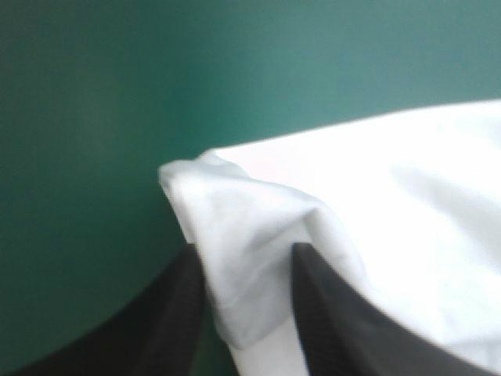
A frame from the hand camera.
Which way, and how far, should the hand shift sideways to be centered on the cloth @ (394, 191) in cm?
Answer: right 6.1 cm
remaining end effector advance to the cloth @ (394, 191) in cm?
Answer: roughly 5.0 cm
